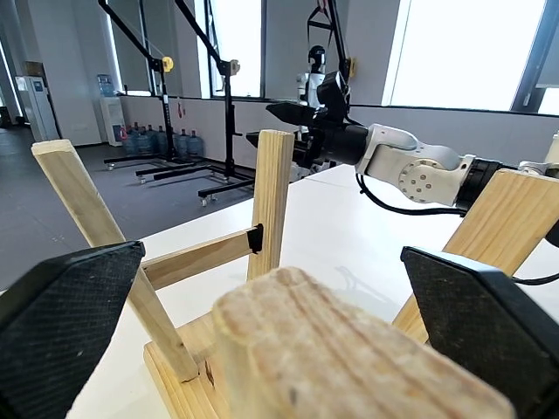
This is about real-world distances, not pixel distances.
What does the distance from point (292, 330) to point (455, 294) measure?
4.3 centimetres

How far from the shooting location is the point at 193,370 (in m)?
0.253

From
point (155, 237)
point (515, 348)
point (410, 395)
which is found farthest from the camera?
point (155, 237)

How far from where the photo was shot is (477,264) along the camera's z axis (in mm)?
68

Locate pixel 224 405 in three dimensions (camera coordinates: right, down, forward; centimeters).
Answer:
(-4.8, 15.5, 23.4)

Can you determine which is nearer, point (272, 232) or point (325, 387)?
point (325, 387)

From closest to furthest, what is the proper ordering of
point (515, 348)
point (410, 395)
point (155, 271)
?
1. point (515, 348)
2. point (410, 395)
3. point (155, 271)

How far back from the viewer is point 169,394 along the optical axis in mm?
241

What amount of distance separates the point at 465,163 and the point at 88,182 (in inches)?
13.81

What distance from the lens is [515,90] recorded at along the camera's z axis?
1903 millimetres

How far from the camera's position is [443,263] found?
73 millimetres

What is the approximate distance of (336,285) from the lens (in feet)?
1.346

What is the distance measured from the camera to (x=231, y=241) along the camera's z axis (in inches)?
9.43

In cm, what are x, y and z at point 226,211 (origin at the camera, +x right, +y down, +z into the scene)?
(-12.9, -4.1, 64.7)

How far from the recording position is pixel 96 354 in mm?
73

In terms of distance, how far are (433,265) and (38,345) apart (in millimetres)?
95

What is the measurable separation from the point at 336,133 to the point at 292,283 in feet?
1.048

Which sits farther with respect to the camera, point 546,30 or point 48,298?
point 546,30

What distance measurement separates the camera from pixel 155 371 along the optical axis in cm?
26.2

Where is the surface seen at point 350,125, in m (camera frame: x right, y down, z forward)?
(0.096, -0.139, 0.355)
